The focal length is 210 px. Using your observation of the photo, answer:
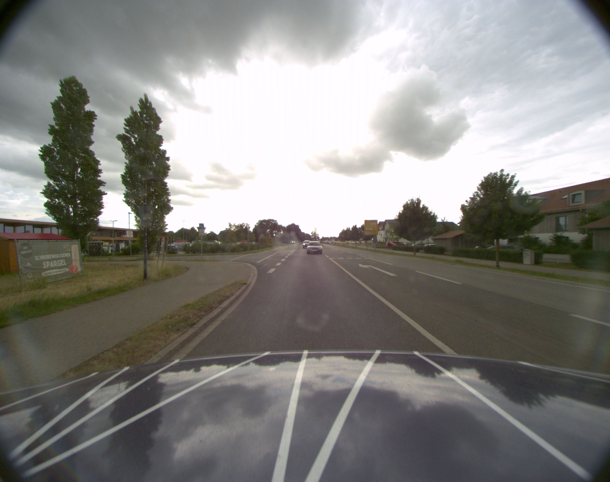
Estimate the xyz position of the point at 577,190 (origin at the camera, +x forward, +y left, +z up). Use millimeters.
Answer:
(28097, -35543, 6957)

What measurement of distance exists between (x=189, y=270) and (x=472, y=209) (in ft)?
63.3

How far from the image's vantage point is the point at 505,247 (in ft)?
70.3

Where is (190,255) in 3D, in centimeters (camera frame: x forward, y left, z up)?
(2773, 1502, -158)

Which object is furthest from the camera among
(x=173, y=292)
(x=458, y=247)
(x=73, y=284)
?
(x=458, y=247)

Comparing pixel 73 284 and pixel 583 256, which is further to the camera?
pixel 583 256

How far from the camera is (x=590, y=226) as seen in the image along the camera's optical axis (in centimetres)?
1492

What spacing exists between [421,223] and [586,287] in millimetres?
18460

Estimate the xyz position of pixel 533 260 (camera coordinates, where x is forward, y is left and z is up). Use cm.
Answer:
(1783, -1889, -140)

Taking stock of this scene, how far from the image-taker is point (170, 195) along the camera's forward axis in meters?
20.7

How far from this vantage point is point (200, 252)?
3339 cm

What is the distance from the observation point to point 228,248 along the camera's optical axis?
3317 cm

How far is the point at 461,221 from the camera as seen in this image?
16.1 metres

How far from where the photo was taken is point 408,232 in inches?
1062

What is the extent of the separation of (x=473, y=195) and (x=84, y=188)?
1321 inches

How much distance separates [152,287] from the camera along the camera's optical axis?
26.9 ft

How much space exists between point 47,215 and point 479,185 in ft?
117

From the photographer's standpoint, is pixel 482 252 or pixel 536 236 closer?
pixel 482 252

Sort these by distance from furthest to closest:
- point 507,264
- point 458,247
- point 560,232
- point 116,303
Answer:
point 560,232 > point 458,247 > point 507,264 > point 116,303

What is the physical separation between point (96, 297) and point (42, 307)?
1.22m

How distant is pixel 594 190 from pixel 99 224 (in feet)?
191

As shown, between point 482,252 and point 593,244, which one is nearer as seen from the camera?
point 593,244

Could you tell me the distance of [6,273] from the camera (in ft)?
40.5
